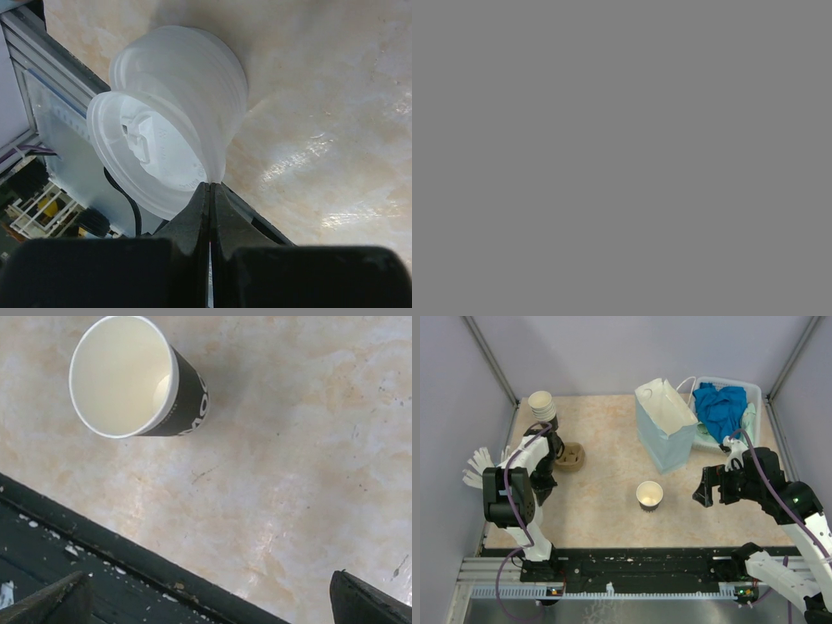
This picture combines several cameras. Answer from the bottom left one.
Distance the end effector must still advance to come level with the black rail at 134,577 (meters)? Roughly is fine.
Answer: 0.15 meters
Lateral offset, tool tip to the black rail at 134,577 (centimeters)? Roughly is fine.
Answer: 9 centimeters to the left
